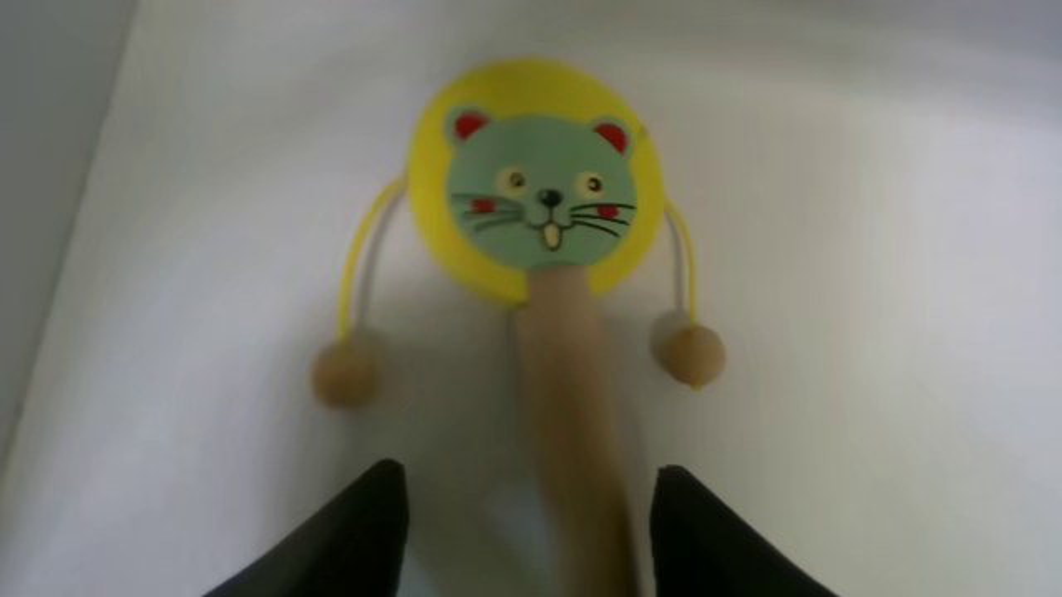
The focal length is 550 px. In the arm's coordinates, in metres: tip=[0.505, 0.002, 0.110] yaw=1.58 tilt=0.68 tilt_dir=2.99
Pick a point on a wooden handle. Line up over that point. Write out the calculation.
Wooden handle: at (569, 413)
Spot straight below the gripper: (526, 466)
Error right in the picture: about 0.008 m
Error up in the picture: about 0.010 m
Picture right, in the arm's axes = (cos(yaw), sin(yaw)) = (cos(1.58), sin(1.58)) = (-0.009, 1.000)
Picture up, in the arm's axes = (-sin(yaw), cos(yaw)) = (-1.000, -0.009)
Move = error right * picture right + error up * picture up = 0.008 * (-0.009, 1.000) + 0.010 * (-1.000, -0.009) = (-0.010, 0.008) m
New position = tip + move = (0.505, 0.002) + (-0.010, 0.008) = (0.495, 0.010) m
Length of the move = sqrt((-0.010)^2 + 0.008^2) = 0.013 m
Lined up already (within 0.02 m)? 0.013 < 0.02, so yes
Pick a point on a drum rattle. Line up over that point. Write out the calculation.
Drum rattle: at (543, 188)
Spot straight below the gripper: (526, 466)
Error right in the picture: about 0.002 m
Error up in the picture: about 0.055 m
Picture right, in the arm's axes = (cos(yaw), sin(yaw)) = (cos(1.58), sin(1.58)) = (-0.009, 1.000)
Picture up, in the arm's axes = (-sin(yaw), cos(yaw)) = (-1.000, -0.009)
Move = error right * picture right + error up * picture up = 0.002 * (-0.009, 1.000) + 0.055 * (-1.000, -0.009) = (-0.055, 0.002) m
New position = tip + move = (0.505, 0.002) + (-0.055, 0.002) = (0.450, 0.004) m
Length of the move = sqrt((-0.055)^2 + 0.002^2) = 0.055 m
Lined up already (within 0.02 m)? 0.055 >= 0.02, so no
